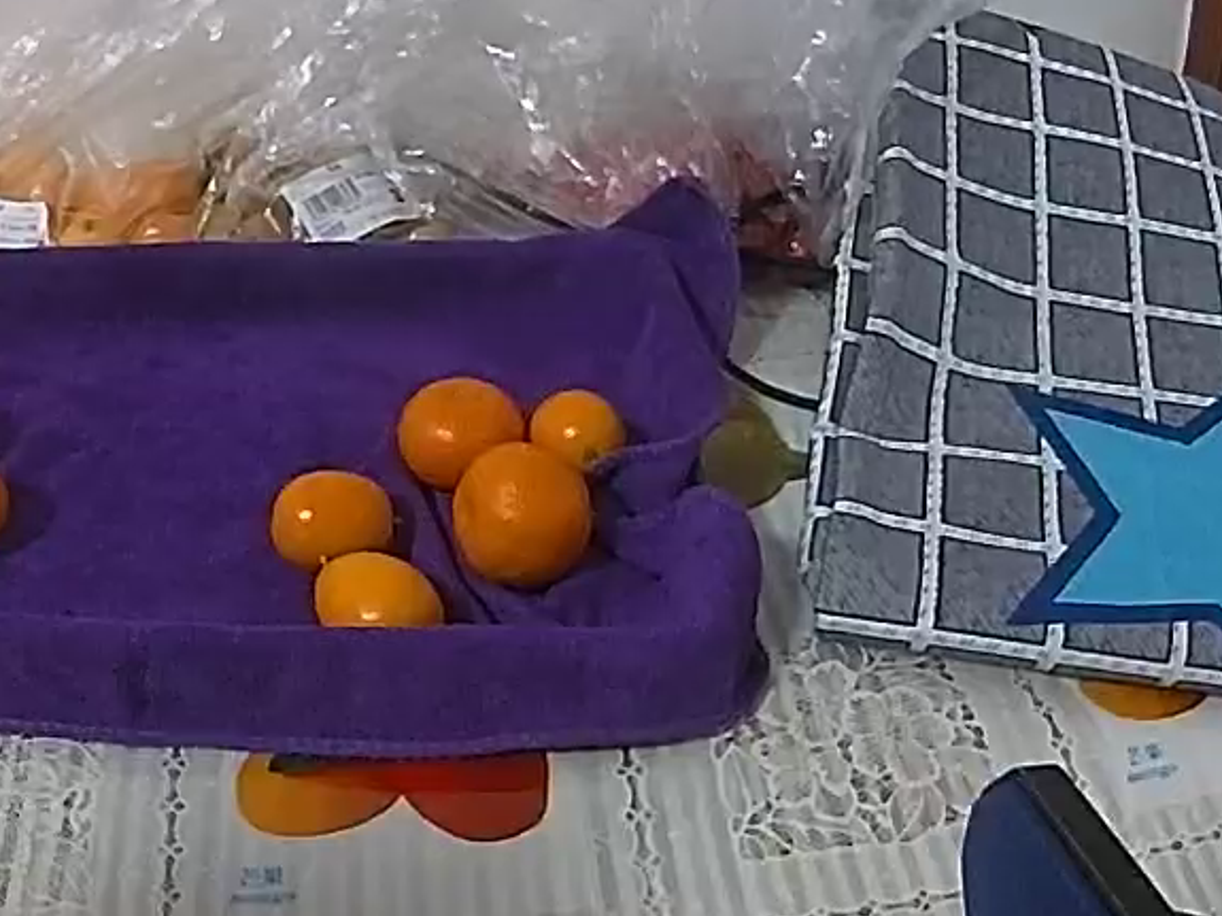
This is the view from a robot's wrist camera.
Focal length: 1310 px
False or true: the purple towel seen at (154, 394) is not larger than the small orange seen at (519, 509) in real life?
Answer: False
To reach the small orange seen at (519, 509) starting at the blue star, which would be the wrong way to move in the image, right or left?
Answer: Right
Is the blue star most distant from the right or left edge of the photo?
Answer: Left
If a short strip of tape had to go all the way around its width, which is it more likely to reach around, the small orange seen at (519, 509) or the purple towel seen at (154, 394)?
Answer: The small orange
